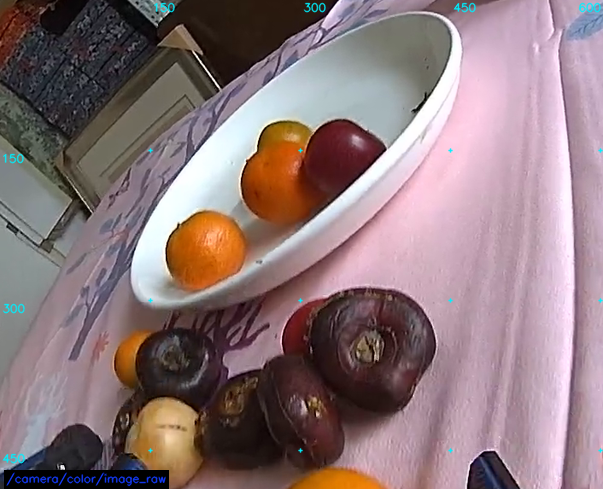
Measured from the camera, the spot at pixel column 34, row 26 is 140.7 centimeters away.
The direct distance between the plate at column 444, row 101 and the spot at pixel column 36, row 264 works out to 153.4 centimeters.
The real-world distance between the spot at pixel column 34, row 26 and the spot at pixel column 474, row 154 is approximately 162.7 centimeters.
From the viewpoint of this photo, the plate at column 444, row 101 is 22.6 centimeters away.
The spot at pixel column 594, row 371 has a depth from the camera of 12.6 centimeters.
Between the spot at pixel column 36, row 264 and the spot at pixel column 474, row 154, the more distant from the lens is the spot at pixel column 36, row 264.
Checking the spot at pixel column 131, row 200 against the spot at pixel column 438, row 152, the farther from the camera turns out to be the spot at pixel column 131, row 200.
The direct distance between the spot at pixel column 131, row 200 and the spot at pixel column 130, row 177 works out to 9.4 centimeters.
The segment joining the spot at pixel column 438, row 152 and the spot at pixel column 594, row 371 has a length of 15.3 centimeters.
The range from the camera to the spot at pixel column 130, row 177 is 75.1 centimeters.
